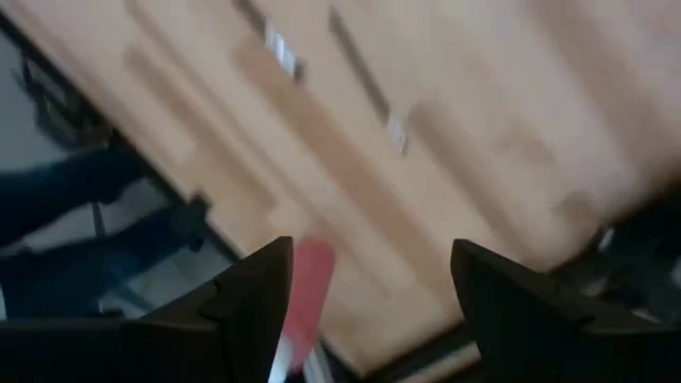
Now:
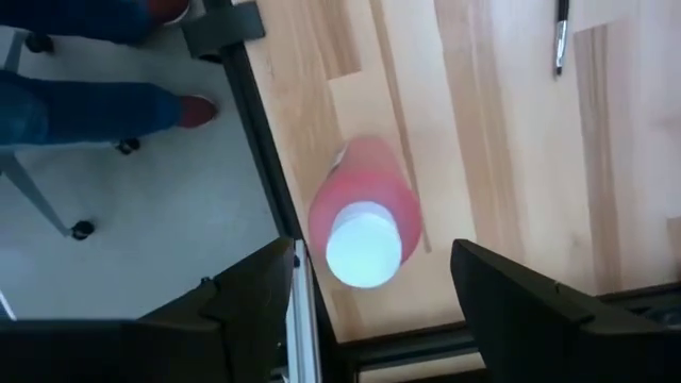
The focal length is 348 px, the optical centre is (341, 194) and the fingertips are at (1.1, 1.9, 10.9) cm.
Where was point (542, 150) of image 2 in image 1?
[423, 196]
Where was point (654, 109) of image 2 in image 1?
[490, 138]
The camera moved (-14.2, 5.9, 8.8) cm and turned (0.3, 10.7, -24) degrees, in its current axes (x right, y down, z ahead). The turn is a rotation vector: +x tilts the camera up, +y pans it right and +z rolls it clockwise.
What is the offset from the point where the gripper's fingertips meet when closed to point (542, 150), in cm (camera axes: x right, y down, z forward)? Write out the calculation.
Match in image 1: (423, 196)
Lens distortion: small
Without the rotation = (423, 196) rotated by (-0.3, -10.7, 24) degrees = (350, 217)
Parallax in x = 350 - 542 = -192 px
Pixels from centre = 350 - 341 = 9 px
Depth = (focal length * move right - pixels from centre * move ahead) / parallax = (348 * (-14.2) - 9 * 8.8) / (-192) = (-4941.6 - 79.2) / (-192) = -5020.8 / (-192) = 26.2 cm
Right of the camera = (x - centre x) * depth / focal length = (542 - 341) * 26.2 / 348 = 15.1 cm
Down from the camera = (y - centre y) * depth / focal length = (150 - 194) * 26.2 / 348 = -3.3 cm
Offset = (right, down, depth) - fingertips = (15.1, -3.3, 26.2) - (1.1, 1.9, 10.9) = (14.0, -5.2, 15.3) cm
Between the fingers? no
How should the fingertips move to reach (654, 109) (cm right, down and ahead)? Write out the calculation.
Match in image 1: (490, 138)
Lens distortion: small
Without the rotation = (490, 138) rotated by (-0.3, -10.7, 24) degrees = (428, 192)
Parallax in x = 428 - 654 = -226 px
Pixels from centre = 428 - 341 = 87 px
Depth = (focal length * move right - pixels from centre * move ahead) / parallax = (348 * (-14.2) - 87 * 8.8) / (-226) = (-4941.6 - 765.6) / (-226) = -5707.2 / (-226) = 25.3 cm
Right of the camera ≈ 23.1 cm
Down from the camera ≈ -6.3 cm
Offset = (right, down, depth) - fingertips = (23.1, -6.3, 25.3) - (1.1, 1.9, 10.9) = (22.0, -8.2, 14.4) cm
Between the fingers? no
